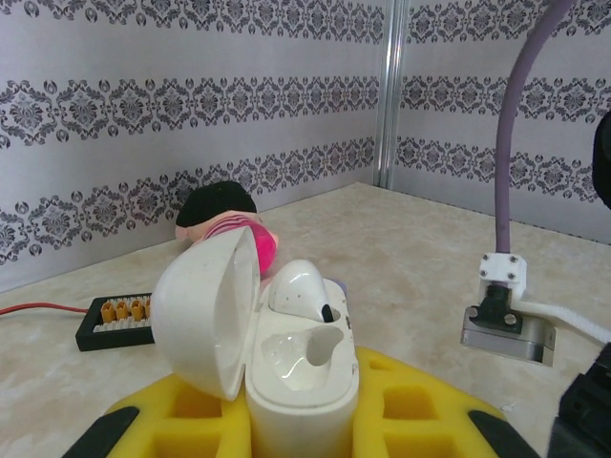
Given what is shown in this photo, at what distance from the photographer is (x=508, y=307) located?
0.641 ft

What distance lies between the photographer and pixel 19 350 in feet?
1.173

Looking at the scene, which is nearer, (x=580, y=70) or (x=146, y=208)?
(x=146, y=208)

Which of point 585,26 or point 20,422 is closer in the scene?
point 20,422

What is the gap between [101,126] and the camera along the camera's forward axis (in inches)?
18.97

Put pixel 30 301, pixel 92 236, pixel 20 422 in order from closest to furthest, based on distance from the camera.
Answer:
pixel 20 422, pixel 30 301, pixel 92 236

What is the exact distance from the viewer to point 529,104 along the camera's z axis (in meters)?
0.678

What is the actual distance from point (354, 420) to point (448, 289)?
43.6cm

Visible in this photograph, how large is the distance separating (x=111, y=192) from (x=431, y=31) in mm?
687

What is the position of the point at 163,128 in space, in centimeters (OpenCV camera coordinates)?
(-19.5, -15.0, 53.9)

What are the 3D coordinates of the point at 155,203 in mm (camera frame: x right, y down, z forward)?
(-215, -43, 560)

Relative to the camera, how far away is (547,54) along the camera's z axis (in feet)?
2.090

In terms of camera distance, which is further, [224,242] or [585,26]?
[585,26]

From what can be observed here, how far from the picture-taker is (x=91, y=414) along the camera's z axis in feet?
0.954

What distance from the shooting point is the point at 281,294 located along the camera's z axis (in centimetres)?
8.3

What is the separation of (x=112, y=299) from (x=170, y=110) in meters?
0.283

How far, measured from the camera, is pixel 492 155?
2.458 ft

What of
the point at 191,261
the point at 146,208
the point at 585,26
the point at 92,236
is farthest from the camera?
the point at 585,26

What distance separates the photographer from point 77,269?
50.6cm

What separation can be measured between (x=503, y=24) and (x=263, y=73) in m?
0.446

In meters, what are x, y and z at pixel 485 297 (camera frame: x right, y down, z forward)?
(0.101, 0.035, 0.202)

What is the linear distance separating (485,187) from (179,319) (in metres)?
0.828

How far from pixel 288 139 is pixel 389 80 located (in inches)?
12.14
